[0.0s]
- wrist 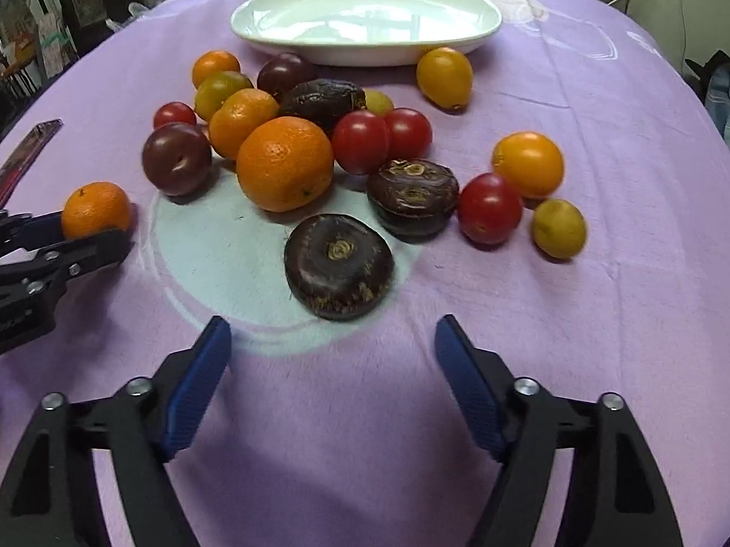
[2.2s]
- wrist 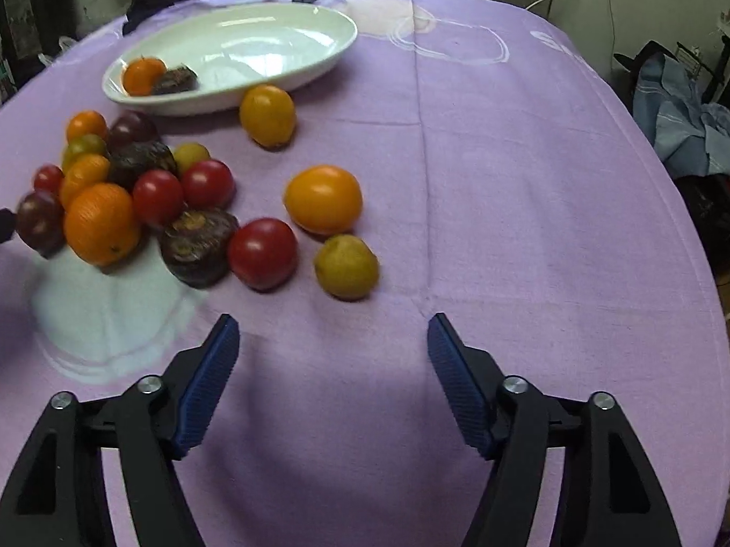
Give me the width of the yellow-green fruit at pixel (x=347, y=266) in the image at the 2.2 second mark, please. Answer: Roughly 1.1 inches
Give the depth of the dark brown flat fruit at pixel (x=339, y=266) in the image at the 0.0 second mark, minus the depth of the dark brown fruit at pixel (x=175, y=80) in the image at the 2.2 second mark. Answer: -4.2 inches
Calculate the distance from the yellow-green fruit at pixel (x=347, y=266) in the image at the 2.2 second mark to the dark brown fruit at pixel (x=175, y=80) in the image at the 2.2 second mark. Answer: Roughly 8.5 inches
